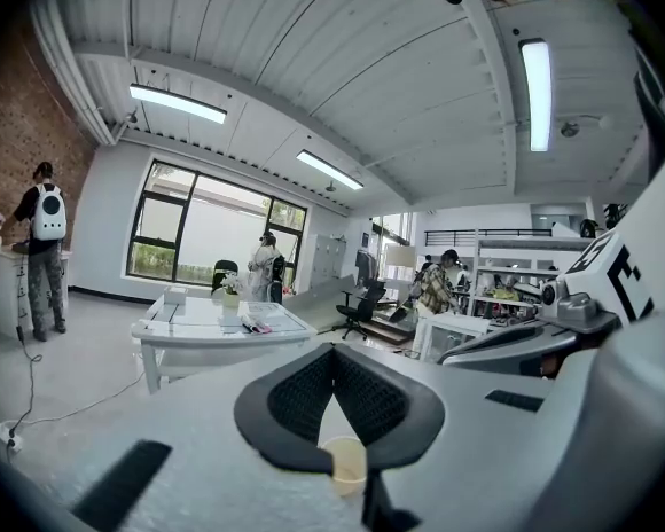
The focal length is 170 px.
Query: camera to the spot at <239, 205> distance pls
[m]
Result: 3.3
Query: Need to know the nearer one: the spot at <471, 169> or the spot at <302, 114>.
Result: spot at <302, 114>
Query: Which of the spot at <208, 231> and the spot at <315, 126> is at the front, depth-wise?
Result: spot at <315, 126>
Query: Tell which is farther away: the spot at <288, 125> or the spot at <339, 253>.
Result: spot at <339, 253>
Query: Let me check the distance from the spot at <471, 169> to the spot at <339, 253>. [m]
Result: 3.2
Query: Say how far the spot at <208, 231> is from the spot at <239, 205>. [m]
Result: 0.8
